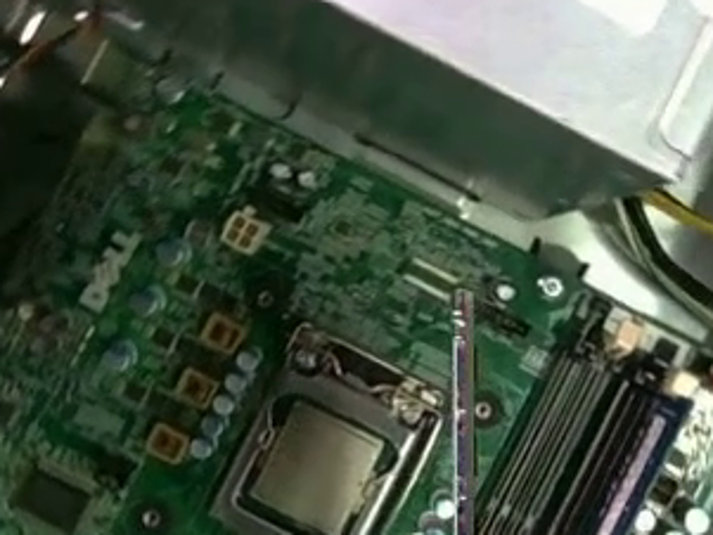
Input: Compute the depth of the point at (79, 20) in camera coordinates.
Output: 0.253 meters
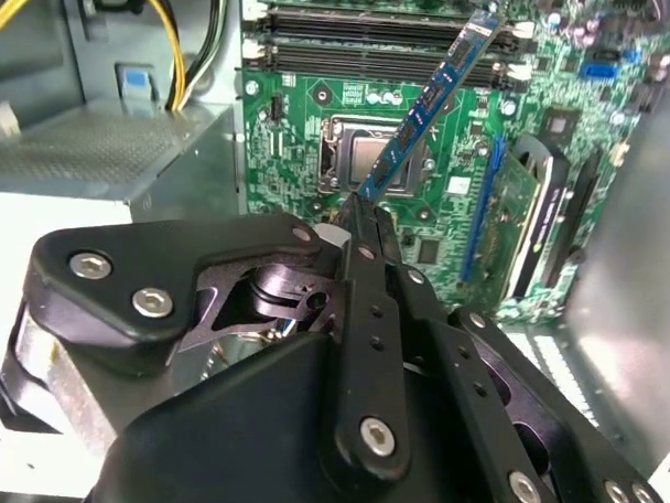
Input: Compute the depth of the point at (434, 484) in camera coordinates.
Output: 0.070 meters
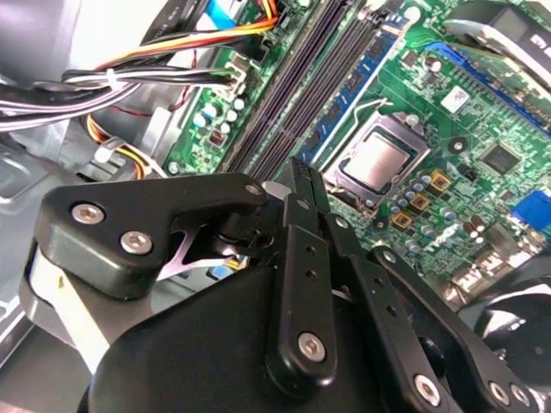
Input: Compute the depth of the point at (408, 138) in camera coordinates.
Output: 0.212 meters
